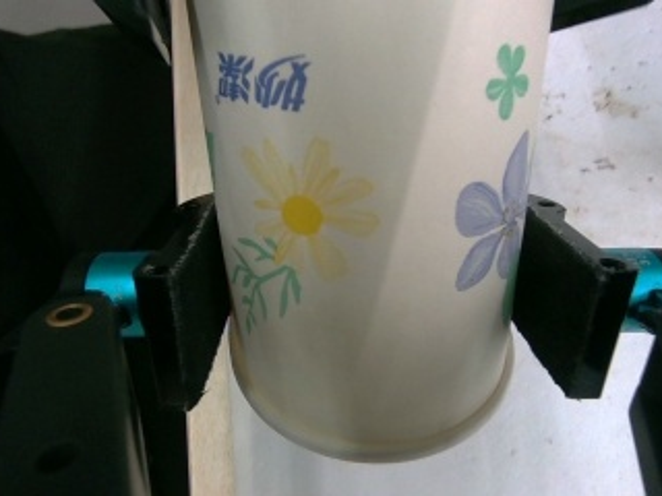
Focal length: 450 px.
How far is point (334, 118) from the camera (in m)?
0.07
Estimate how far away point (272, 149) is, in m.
0.07
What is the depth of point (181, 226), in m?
0.09
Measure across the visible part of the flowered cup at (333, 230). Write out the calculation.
Actual size ≈ 5.4 cm
Edges: (222, 230), (520, 230)
Size in the image = 520 − 222 = 298 px
